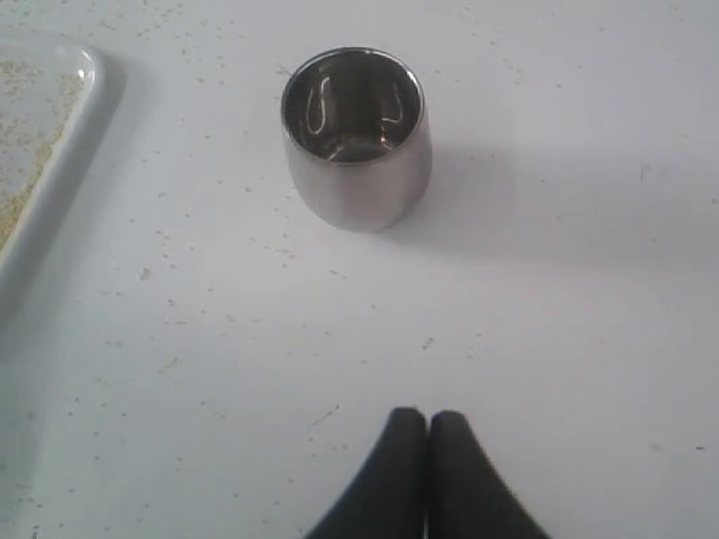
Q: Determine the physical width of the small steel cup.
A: 6.6 centimeters
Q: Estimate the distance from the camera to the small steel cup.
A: 36.1 centimeters
